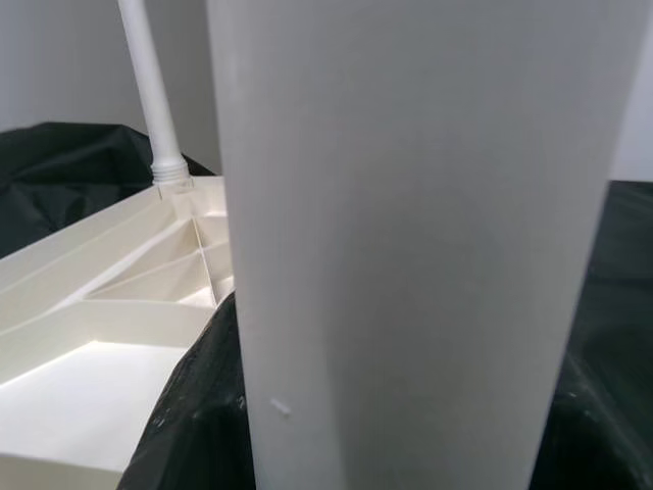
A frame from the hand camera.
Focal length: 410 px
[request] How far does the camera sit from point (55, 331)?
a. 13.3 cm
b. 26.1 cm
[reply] b
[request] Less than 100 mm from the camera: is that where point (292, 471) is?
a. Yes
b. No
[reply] a
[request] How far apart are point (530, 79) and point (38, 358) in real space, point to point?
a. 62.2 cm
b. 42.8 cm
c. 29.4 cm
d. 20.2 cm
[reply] c
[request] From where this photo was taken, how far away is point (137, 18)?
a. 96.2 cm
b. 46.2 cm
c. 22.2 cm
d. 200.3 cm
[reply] b
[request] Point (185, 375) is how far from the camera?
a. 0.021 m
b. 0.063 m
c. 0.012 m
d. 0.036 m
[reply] b
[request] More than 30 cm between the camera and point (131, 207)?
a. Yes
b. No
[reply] a
